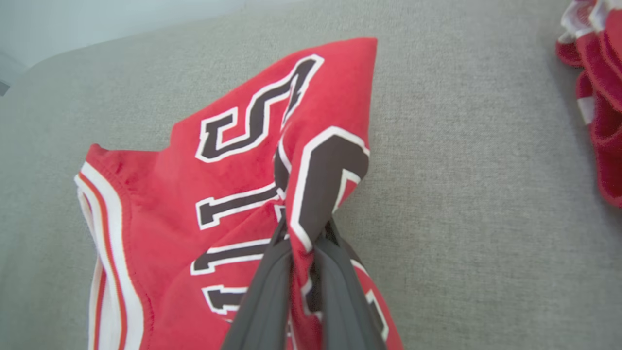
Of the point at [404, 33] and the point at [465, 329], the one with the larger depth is the point at [404, 33].
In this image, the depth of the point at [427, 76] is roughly 7 inches.
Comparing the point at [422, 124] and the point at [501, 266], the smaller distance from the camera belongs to the point at [501, 266].
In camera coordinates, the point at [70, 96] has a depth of 13 inches.
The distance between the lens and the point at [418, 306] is 5 inches.
